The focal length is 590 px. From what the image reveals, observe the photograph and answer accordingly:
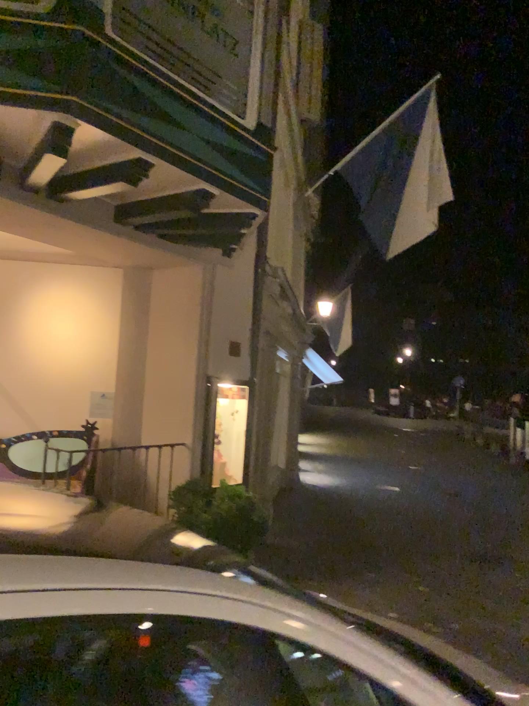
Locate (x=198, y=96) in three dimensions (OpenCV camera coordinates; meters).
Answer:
(-0.41, -1.57, 3.70)

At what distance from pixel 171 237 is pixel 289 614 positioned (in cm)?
390

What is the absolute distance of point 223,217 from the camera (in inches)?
171

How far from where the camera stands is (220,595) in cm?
101

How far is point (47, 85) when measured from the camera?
2938 mm

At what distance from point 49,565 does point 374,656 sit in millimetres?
610

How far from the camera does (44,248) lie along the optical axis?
4.85m

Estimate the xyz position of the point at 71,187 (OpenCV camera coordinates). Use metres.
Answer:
(-1.21, -0.99, 3.69)

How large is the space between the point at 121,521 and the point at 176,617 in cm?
28

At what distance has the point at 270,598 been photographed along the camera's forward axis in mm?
1088

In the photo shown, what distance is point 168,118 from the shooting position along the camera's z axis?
348cm

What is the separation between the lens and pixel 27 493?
139cm

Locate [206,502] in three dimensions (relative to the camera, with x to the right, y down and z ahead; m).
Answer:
(-0.43, 1.20, 4.48)

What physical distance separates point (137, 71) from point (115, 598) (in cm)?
308

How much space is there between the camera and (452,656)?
1.92m

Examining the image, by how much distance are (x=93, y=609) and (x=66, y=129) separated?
2.77m

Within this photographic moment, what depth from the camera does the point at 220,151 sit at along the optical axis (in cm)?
389
